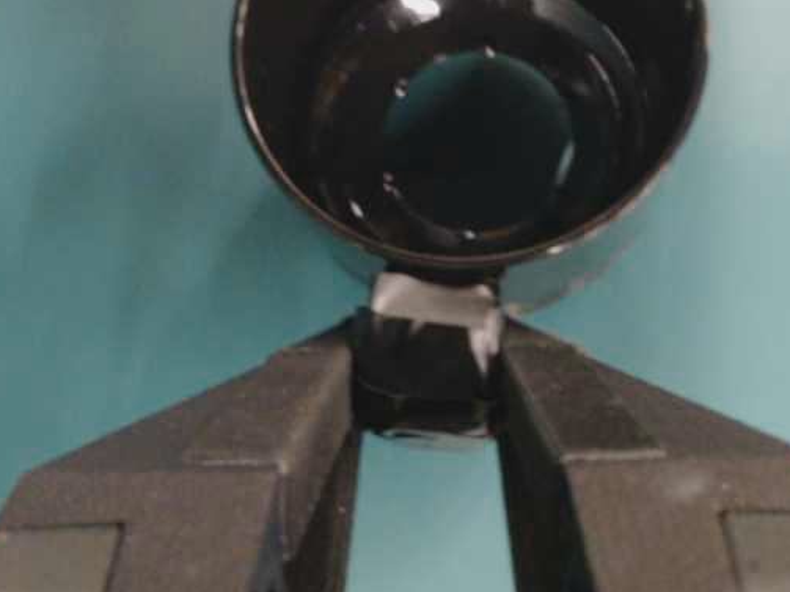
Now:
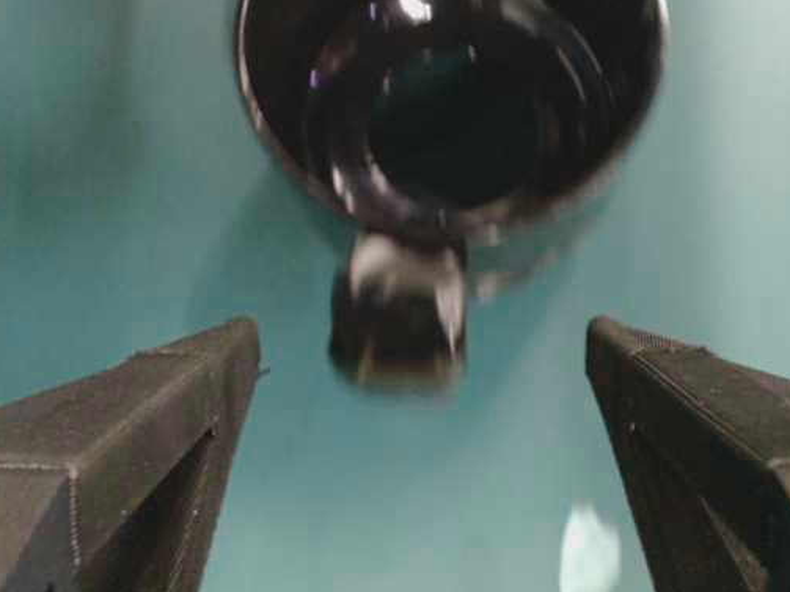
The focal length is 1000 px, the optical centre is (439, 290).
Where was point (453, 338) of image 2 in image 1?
moved
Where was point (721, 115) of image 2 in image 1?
out of view
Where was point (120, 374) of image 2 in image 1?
on the gripper
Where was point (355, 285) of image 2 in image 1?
moved
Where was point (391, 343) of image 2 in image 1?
moved
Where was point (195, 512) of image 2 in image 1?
on the gripper
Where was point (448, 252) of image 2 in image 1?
moved
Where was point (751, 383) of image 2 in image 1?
on the gripper
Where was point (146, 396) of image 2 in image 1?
on the gripper
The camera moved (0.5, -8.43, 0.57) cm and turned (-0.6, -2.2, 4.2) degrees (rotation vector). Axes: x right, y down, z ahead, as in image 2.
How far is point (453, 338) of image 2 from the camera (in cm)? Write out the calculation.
In image 1: it moved, so can't triangulate
Depth ≈ 15.5 cm
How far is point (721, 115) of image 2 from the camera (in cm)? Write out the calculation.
In image 1: out of view, so can't triangulate
Depth ≈ 22.9 cm
